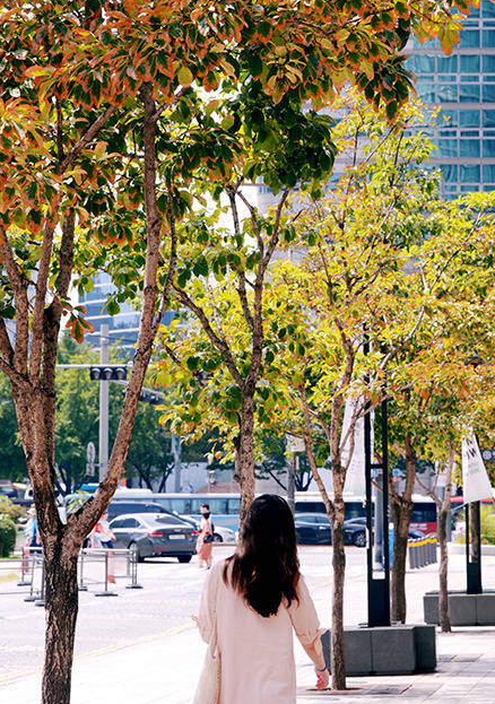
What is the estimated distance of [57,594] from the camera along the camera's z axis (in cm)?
720

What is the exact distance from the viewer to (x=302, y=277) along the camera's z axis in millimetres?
15009

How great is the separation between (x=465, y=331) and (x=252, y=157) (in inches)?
362

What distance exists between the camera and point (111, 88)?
23.3ft

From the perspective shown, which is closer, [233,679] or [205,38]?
[233,679]

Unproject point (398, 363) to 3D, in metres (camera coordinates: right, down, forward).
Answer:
(1.85, 0.14, 18.37)

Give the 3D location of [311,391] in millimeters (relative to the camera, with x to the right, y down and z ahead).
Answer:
(744, 461, 17508)

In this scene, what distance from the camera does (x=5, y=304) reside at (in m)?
8.96

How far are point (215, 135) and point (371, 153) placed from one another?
26.0 feet

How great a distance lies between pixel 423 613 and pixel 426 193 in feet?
36.6

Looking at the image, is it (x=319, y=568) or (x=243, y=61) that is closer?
(x=243, y=61)

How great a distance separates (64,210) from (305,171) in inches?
63.9

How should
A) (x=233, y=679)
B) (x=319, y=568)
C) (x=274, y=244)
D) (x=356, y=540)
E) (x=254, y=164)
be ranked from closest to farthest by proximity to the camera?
(x=233, y=679) < (x=254, y=164) < (x=274, y=244) < (x=319, y=568) < (x=356, y=540)

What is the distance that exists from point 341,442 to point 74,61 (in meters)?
8.17

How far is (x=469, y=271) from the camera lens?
2099 cm

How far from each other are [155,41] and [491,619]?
18.3 meters

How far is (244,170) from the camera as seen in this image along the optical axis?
971 cm

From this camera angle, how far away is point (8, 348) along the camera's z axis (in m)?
7.81

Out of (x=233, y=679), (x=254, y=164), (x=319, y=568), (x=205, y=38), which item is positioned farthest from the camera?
(x=319, y=568)

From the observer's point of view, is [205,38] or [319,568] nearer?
[205,38]

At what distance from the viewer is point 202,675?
19.7 ft

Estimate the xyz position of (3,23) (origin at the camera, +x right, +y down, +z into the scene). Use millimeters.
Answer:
(-1283, -1733, 7888)

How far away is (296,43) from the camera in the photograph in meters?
7.77
